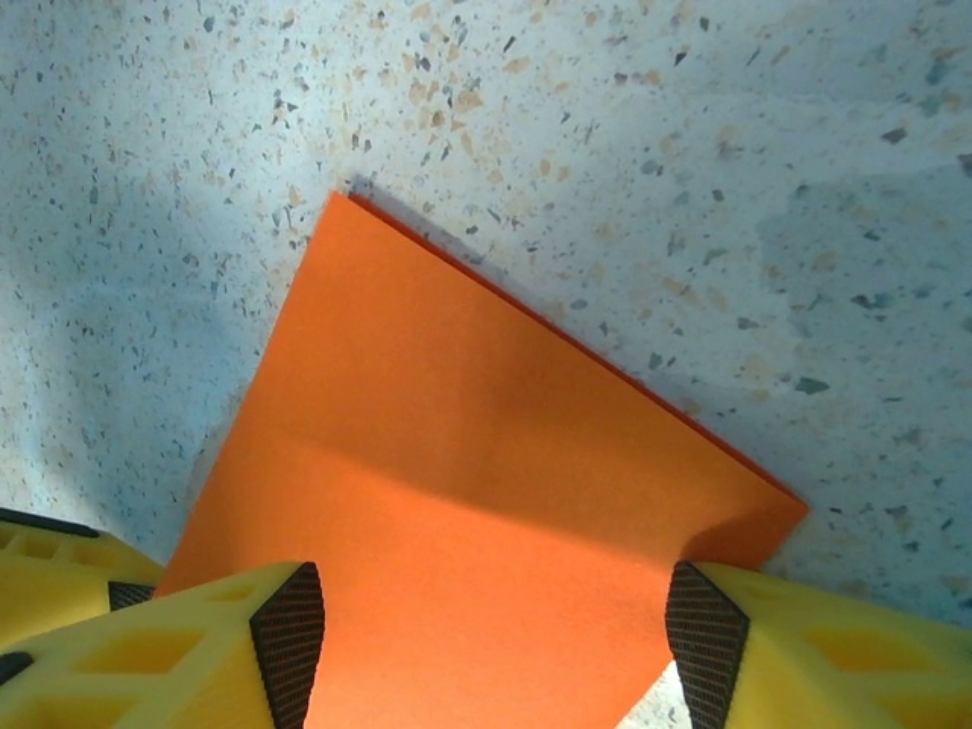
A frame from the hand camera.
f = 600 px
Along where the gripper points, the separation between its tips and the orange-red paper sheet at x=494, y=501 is 1.6 cm.
